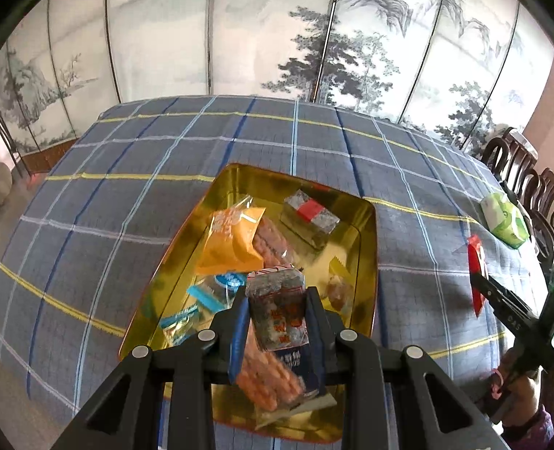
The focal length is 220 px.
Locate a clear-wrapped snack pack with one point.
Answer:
(279, 316)

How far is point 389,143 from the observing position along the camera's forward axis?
0.442 metres

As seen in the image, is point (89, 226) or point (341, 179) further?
point (341, 179)

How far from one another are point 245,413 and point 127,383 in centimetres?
14.5

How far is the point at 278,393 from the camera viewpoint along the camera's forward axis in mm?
127

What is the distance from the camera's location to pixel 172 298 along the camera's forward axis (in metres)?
0.192

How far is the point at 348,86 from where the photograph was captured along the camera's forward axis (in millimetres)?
852

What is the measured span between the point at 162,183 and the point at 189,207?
0.073 metres

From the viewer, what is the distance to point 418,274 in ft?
0.796

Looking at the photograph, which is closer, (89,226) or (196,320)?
(196,320)

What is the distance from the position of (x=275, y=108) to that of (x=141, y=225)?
387 millimetres

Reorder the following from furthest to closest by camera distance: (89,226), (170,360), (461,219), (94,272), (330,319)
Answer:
(461,219) > (89,226) > (94,272) > (330,319) > (170,360)

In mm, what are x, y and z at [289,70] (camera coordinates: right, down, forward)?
(52, -678, 814)

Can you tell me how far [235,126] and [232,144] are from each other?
0.225 feet

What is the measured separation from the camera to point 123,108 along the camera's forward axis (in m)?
0.468

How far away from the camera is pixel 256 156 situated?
346mm

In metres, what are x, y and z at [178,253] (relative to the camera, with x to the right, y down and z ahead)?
(-0.091, 0.026, 0.193)

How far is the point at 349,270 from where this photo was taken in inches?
9.31
